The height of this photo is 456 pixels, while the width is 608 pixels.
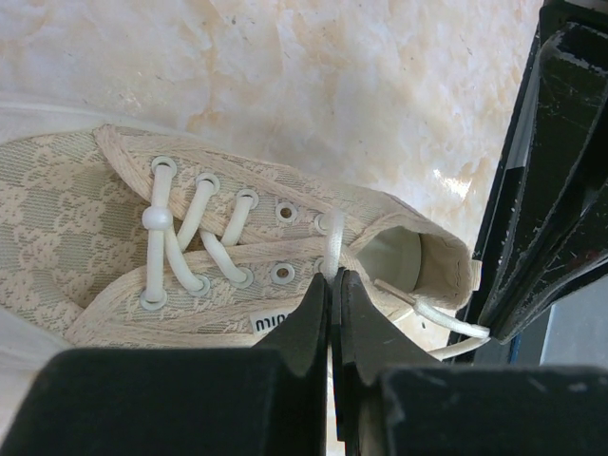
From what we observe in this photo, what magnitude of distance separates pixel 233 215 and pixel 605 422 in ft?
0.459

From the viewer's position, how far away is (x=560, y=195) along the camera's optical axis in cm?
12.7

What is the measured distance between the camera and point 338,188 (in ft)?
0.594

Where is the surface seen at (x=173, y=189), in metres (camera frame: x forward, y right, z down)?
(0.152, -0.047, -0.014)

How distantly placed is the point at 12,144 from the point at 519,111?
419 mm

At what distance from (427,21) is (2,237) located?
309 millimetres

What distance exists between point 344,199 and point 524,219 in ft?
0.238

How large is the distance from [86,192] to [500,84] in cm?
36.9

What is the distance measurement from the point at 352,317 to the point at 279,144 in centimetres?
15.6

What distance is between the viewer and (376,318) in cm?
9.9

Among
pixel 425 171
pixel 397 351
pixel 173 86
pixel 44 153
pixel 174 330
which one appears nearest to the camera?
pixel 397 351

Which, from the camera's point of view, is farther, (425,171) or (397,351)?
(425,171)

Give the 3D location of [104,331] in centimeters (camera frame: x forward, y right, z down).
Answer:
(14.1, -6.6, 3.4)

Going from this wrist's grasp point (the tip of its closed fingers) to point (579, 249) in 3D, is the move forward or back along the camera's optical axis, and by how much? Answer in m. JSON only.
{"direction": "back", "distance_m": 0.021}

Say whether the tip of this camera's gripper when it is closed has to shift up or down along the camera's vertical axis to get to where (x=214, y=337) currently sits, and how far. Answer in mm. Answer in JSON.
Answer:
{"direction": "down", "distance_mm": 22}

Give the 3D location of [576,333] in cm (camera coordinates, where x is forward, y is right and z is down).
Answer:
(46.8, 33.0, 12.9)

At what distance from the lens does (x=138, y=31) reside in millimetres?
193

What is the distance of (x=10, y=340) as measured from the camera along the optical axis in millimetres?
128

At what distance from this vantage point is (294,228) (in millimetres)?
164

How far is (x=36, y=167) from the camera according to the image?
0.133 m

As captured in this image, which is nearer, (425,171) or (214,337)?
(214,337)

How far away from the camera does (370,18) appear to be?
0.277 m

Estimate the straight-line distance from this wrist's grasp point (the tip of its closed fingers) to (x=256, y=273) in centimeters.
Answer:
3.3

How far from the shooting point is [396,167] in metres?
0.293

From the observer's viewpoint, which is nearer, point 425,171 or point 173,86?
point 173,86

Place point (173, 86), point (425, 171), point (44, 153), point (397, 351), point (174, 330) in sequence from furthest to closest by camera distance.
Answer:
point (425, 171)
point (173, 86)
point (174, 330)
point (44, 153)
point (397, 351)

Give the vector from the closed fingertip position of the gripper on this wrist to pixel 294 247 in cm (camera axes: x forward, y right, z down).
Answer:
(1.3, -1.6, -1.2)
